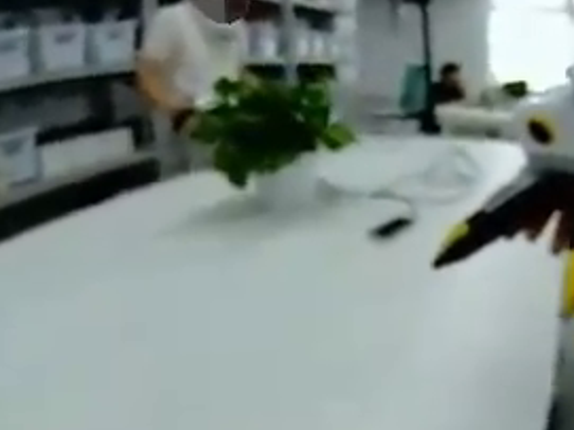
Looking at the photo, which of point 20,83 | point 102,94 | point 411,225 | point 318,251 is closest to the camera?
point 318,251

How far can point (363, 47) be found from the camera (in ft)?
16.86

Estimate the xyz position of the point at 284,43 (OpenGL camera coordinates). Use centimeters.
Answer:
(-2.9, 147.7, -368.2)

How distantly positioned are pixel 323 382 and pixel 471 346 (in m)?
0.17

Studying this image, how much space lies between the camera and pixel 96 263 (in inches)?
31.29

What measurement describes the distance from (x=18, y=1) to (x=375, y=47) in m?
4.05

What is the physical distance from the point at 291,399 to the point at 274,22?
12.328 feet

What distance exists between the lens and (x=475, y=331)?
481 mm

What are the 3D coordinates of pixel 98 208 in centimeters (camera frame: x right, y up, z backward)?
(-54.2, 2.7, -121.9)

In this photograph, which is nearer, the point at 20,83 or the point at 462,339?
the point at 462,339

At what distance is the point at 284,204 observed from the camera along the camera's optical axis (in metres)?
1.01

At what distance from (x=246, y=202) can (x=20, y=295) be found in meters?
0.59

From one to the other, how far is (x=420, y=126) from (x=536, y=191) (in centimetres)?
201.4

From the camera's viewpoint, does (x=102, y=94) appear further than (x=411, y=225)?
Yes

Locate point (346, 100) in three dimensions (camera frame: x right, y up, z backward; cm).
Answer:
(60.9, 120.6, -459.7)

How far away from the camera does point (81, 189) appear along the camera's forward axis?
110.75 inches

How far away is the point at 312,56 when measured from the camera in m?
4.06

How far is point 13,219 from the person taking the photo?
2.44 m

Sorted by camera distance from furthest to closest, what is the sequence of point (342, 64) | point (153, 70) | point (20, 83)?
point (342, 64), point (20, 83), point (153, 70)

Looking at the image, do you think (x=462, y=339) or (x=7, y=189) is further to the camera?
(x=7, y=189)

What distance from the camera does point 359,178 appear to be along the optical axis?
1.24 metres

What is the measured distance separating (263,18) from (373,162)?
8.817 ft

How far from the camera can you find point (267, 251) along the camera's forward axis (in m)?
0.78
